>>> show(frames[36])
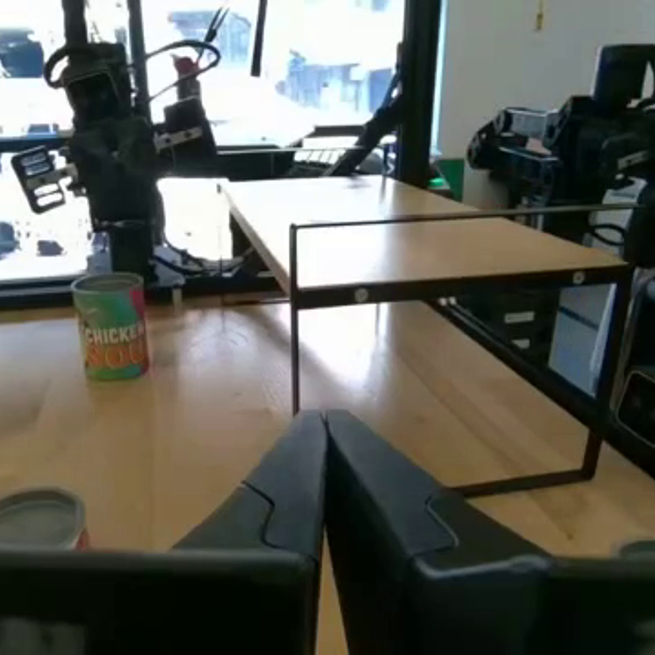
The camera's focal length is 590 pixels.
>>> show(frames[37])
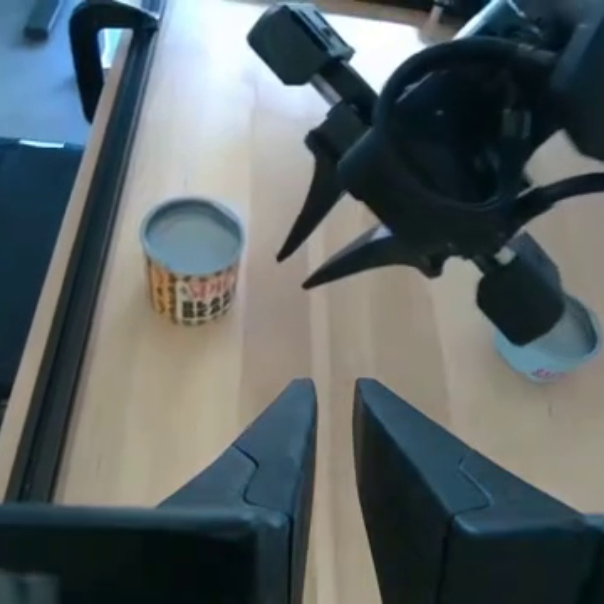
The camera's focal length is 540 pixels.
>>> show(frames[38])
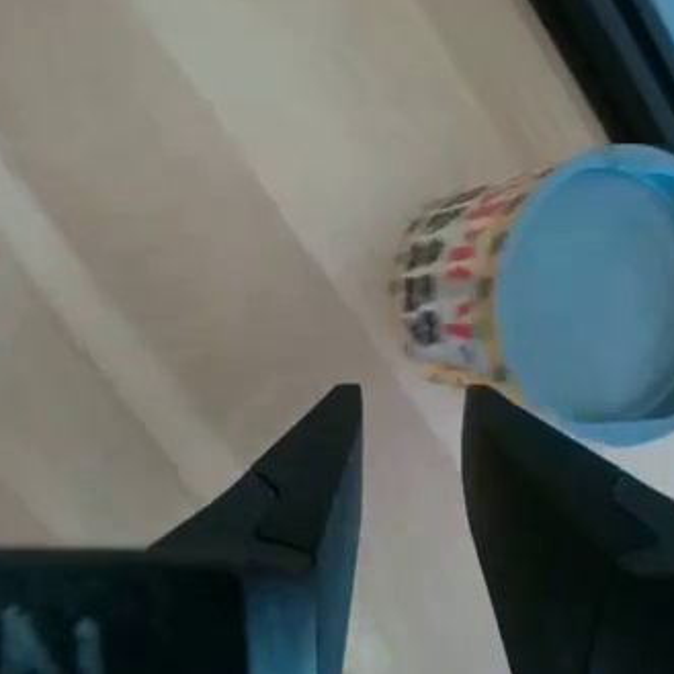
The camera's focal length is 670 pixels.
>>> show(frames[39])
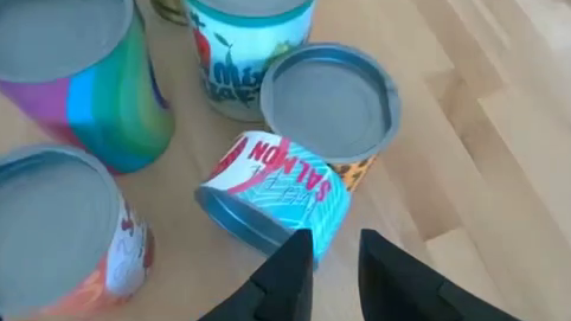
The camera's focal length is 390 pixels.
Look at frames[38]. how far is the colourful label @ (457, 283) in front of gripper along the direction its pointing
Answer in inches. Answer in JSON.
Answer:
{"result_in": 2.0}
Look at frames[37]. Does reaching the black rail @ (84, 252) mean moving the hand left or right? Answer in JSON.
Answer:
{"result": "left"}
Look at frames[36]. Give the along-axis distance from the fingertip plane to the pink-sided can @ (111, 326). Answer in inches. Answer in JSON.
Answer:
{"result_in": 15.7}
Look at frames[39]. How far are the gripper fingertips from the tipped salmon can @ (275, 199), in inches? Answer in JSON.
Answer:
{"result_in": 1.9}
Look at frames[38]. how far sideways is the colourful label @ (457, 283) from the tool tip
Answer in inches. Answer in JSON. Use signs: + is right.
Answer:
{"right_in": 0.6}
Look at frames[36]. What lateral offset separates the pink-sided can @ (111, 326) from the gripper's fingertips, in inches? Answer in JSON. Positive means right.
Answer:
{"right_in": -5.9}
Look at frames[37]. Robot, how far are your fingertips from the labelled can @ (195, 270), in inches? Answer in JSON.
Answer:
{"result_in": 9.3}
